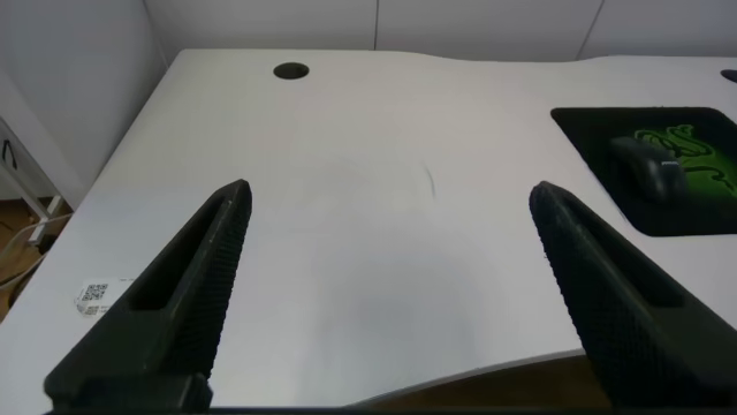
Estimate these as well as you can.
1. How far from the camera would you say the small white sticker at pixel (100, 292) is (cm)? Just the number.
32
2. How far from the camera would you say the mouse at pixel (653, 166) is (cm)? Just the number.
43
